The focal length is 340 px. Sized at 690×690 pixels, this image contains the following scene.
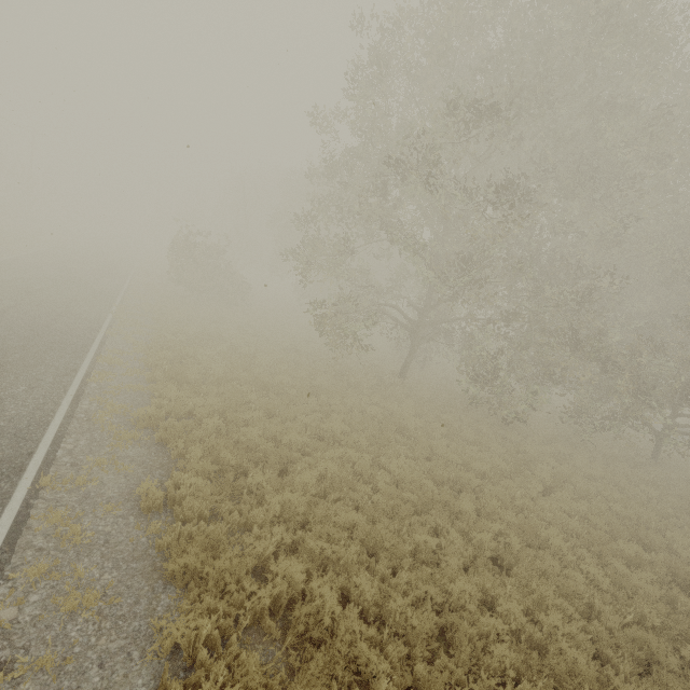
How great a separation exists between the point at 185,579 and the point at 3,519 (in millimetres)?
3184

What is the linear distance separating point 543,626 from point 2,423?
11.9 meters

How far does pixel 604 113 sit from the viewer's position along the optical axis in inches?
484

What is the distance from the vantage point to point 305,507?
7523mm

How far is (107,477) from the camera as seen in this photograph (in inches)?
287

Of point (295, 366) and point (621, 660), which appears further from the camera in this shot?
point (295, 366)

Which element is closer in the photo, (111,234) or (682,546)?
(682,546)

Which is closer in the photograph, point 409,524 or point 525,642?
point 525,642

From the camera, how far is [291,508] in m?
7.54

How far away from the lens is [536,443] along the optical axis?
14953mm

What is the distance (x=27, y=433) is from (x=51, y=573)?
3893 millimetres

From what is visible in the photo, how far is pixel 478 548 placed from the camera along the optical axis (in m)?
8.16

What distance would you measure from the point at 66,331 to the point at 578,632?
18.2 m

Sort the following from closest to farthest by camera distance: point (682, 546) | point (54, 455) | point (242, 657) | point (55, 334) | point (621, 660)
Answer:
point (242, 657)
point (621, 660)
point (54, 455)
point (682, 546)
point (55, 334)

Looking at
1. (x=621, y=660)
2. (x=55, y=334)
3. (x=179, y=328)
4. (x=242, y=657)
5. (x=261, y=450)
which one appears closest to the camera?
(x=242, y=657)

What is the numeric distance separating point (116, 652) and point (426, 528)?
5985 millimetres

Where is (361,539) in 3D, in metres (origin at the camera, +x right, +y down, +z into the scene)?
(0.36, 4.20, 7.45)

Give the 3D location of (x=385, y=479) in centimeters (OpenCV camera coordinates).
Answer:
(114, 378, 970)

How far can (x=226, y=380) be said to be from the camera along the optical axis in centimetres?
1380

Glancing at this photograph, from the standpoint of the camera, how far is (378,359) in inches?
944

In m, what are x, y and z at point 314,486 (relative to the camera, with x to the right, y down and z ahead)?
(-0.76, 3.52, 8.56)
